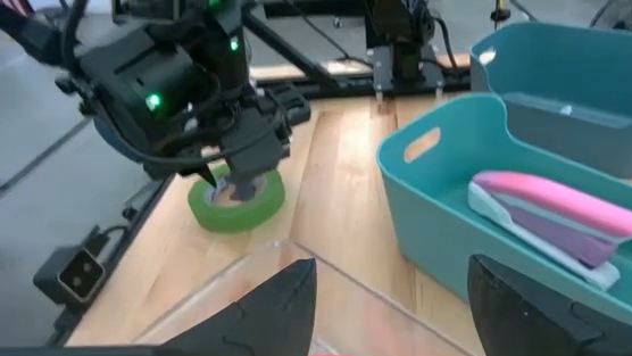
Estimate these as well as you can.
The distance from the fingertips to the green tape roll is 371 millimeters.
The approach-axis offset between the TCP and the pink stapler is 214 millimeters.
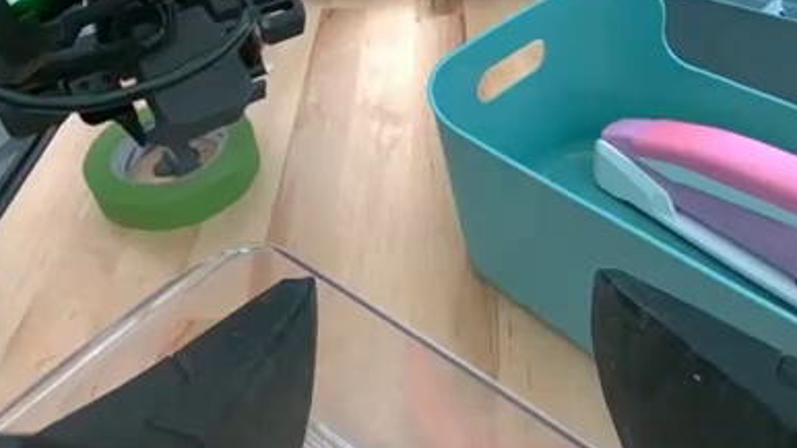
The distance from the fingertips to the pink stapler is 291 millimeters.
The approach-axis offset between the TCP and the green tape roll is 305 millimeters.
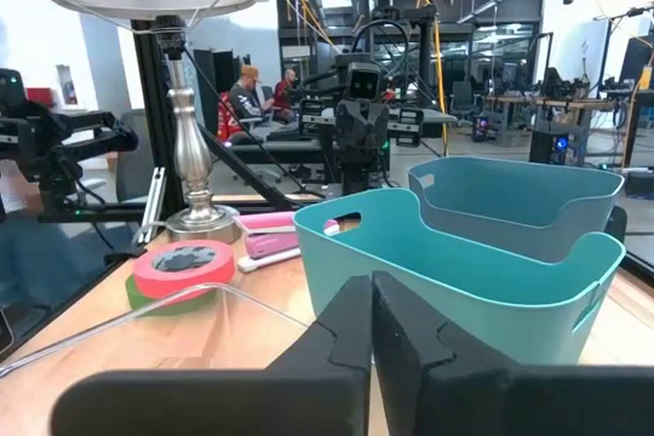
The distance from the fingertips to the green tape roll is 428 millimeters.
